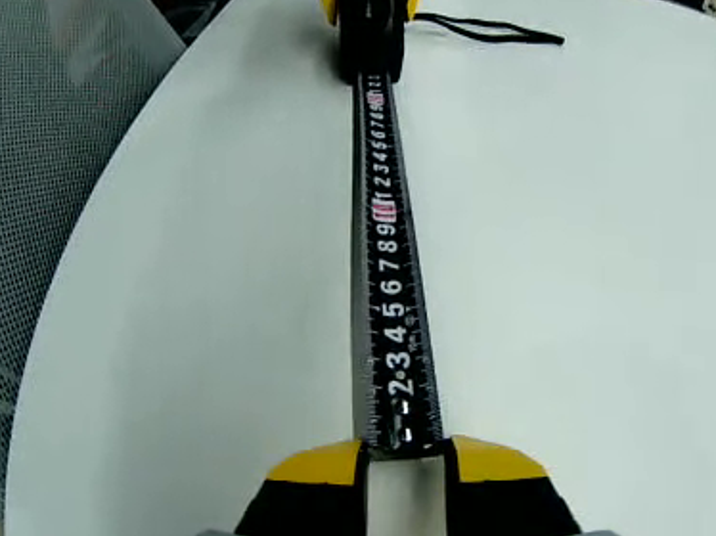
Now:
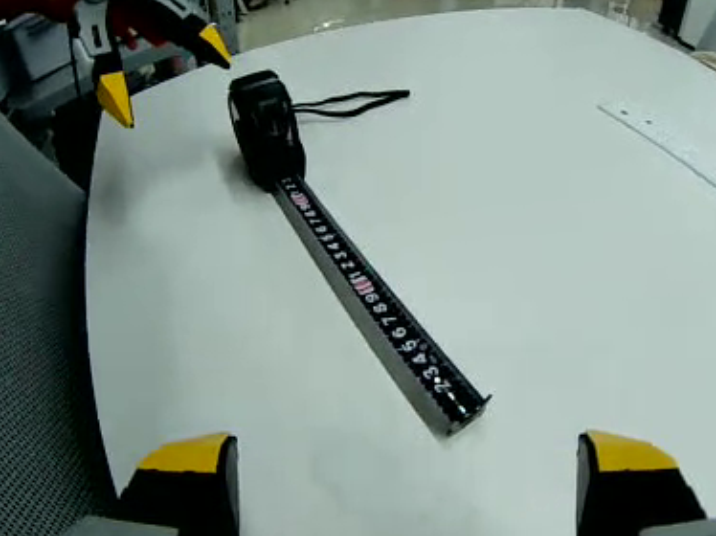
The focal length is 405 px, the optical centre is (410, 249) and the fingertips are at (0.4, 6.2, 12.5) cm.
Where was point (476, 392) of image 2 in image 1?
[436, 421]
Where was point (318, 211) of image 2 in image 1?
[388, 116]
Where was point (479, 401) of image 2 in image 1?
[436, 435]
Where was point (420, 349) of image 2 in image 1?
[403, 321]
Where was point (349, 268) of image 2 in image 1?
[381, 186]
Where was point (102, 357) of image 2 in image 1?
[102, 197]
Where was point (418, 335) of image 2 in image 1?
[412, 303]
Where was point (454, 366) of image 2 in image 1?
[432, 368]
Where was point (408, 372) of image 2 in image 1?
[368, 346]
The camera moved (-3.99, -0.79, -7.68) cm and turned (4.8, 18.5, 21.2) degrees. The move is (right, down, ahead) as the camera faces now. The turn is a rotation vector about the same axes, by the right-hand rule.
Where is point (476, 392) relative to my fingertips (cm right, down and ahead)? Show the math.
Match in image 1: (436, 421)
Lens distortion: small
Corrected for the turn = (436, 421) rotated by (-4.8, -18.5, -21.2) degrees = (375, 466)
Disparity in x = 375 - 476 = -101 px
Pixels from centre = 375 - 410 = -35 px
Depth = (focal length * move right - pixels from centre * move ahead) / disparity = (405 * (-3.99) - (-35) * (-7.68)) / (-101) = (-1615.95 - 268.8) / (-101) = -1884.75 / (-101) = 18.7 cm
Right of the camera: about 3.2 cm
Down from the camera: about 7.0 cm
From the fingertips = (right, down, depth) - fingertips = (3.2, 7.0, 18.7) - (0.4, 6.2, 12.5) = (2.8, 0.8, 6.2) cm
Between the fingers? no
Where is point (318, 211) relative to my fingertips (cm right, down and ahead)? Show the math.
Match in image 1: (388, 116)
Lens distortion: small
Corrected for the turn = (388, 116) rotated by (-4.8, -18.5, -21.2) degrees = (209, 185)
Disparity in x = 209 - 318 = -109 px
Pixels from centre = 209 - 410 = -201 px
Depth = (focal length * move right - pixels from centre * move ahead) / disparity = (405 * (-3.99) - (-201) * (-7.68)) / (-109) = (-1615.95 - 1543.68) / (-109) = -3159.63 / (-109) = 29.0 cm
Right of the camera = (x - centre x) * depth / focal length = (318 - 410) * 29.0 / 405 = -6.6 cm
Down from the camera = (y - centre y) * depth / focal length = (211 - 249) * 29.0 / 405 = -2.7 cm
From the fingertips = (right, down, depth) - fingertips = (-6.6, -2.7, 29.0) - (0.4, 6.2, 12.5) = (-7.0, -8.9, 16.5) cm
Between the fingers? no
